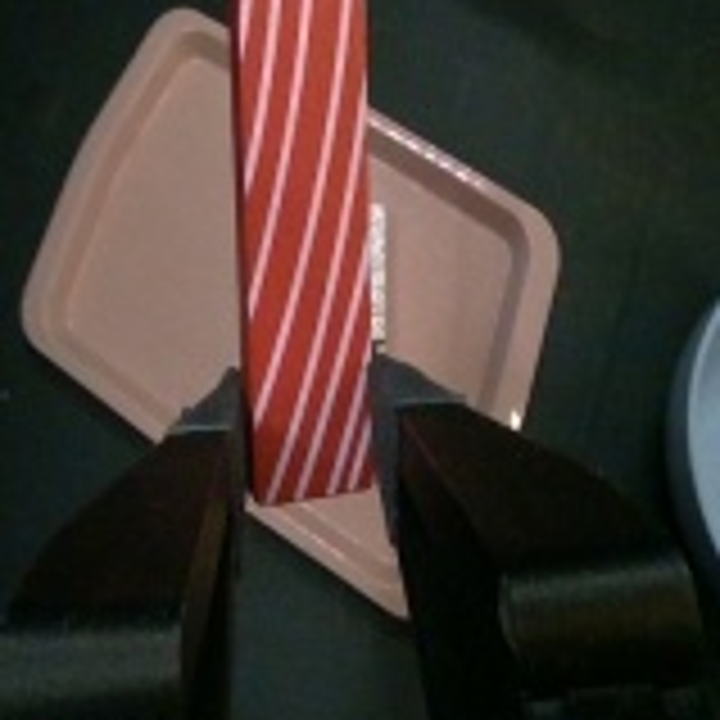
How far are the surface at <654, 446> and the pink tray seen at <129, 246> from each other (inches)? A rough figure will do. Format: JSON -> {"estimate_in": 10}
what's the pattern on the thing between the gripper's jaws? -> curved, pale diagonal stripes
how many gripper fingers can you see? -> there are two gripper fingers.
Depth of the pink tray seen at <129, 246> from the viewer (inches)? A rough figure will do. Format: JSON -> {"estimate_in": 13}
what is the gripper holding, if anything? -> a red box with pale stripes
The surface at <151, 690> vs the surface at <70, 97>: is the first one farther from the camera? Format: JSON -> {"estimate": false}
